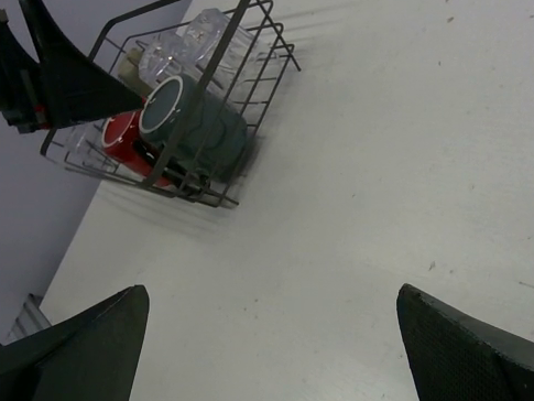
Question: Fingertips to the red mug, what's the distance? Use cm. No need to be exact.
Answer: 40 cm

